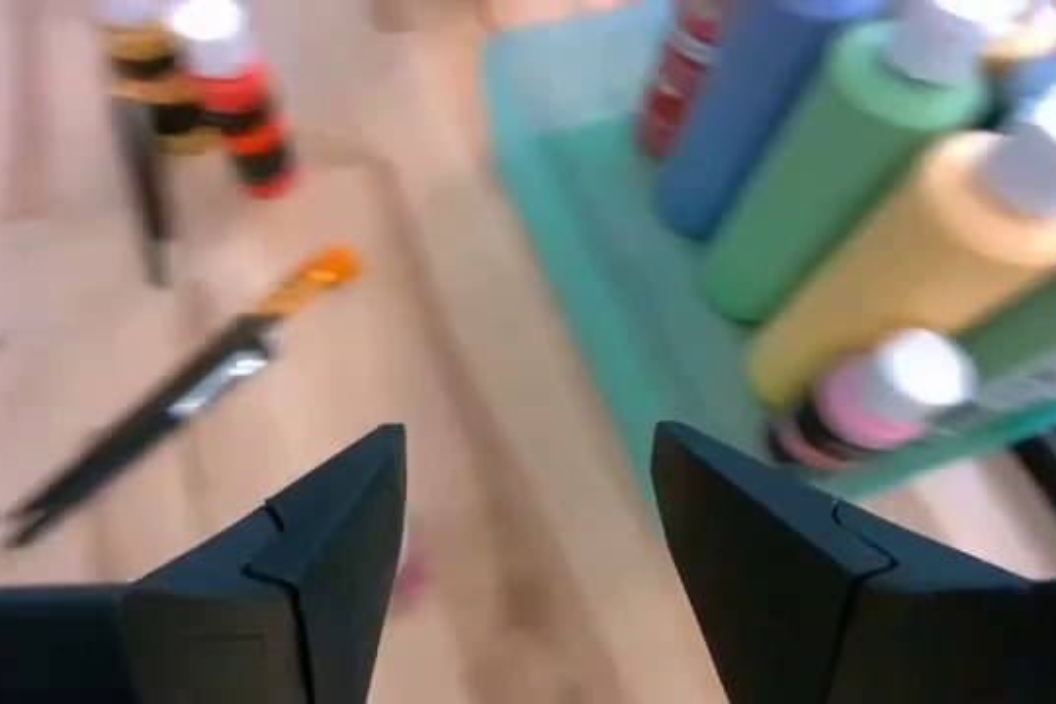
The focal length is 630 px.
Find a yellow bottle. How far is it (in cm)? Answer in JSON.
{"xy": [984, 223], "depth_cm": 17.7}
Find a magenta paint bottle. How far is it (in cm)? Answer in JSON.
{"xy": [867, 409], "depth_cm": 20.6}
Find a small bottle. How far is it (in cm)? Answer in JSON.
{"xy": [902, 88], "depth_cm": 19.4}
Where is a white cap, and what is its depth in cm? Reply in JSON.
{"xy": [1049, 159], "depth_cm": 16.0}
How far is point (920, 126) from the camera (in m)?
0.194
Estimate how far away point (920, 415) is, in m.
0.196
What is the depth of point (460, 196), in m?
0.340
